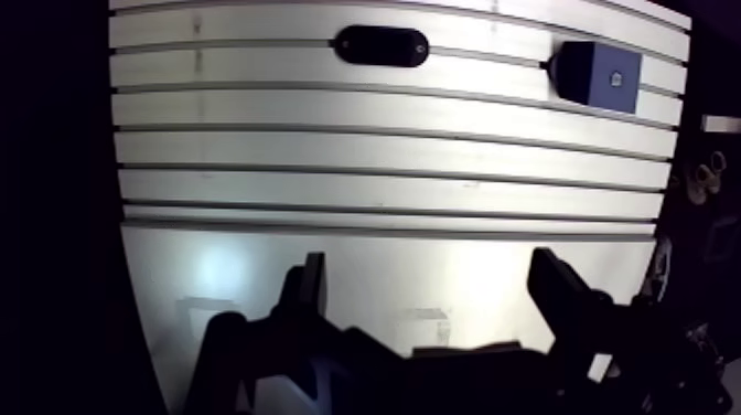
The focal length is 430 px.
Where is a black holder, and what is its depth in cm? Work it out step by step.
Location: (380, 46)
Edge pixels: (328, 42), (429, 49)
Span in pixels = √((429 - 328)² + (49 - 42)²) = 101 px
True span ≈ 11.3 cm
Distance from the camera = focal length · true span / span in pixels = 430 · 11.3 / 101 = 48.1 cm
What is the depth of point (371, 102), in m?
0.475
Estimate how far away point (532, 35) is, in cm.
44.7
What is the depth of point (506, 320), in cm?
58.5
